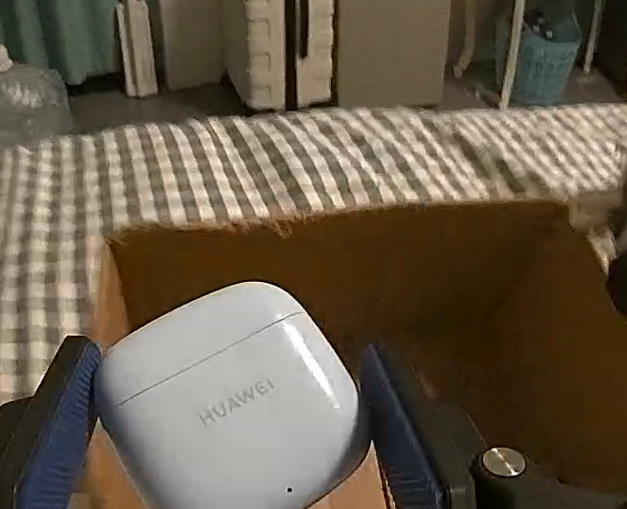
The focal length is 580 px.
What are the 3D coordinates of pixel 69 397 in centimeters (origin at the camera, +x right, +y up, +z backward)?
(-4.0, -2.5, -8.9)

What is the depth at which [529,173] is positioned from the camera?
42.4 centimetres

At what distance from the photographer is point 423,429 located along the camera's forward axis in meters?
0.086

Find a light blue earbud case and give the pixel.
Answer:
[234, 412]

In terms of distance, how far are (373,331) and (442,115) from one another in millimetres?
247

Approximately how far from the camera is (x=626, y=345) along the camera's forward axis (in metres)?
0.222

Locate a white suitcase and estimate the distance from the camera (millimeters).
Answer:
(276, 14), 1557 millimeters

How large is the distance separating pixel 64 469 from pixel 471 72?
229.9 cm

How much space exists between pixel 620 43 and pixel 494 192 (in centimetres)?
216.7

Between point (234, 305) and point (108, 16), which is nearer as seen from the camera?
point (234, 305)

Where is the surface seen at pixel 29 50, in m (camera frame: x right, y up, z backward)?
(-1.008, 0.727, -1.818)

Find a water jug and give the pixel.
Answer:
(11,104)

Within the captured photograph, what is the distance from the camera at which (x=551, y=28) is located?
6.359 ft

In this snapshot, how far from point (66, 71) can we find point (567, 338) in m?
2.050

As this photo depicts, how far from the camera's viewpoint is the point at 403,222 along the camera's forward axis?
0.250 m

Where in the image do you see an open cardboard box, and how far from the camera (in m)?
(489, 312), 0.325 m

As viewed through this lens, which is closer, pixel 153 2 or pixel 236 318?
pixel 236 318

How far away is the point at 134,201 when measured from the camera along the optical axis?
0.372 meters

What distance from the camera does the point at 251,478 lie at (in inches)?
3.37

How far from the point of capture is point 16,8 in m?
1.700

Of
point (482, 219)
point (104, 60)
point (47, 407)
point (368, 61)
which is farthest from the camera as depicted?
point (104, 60)
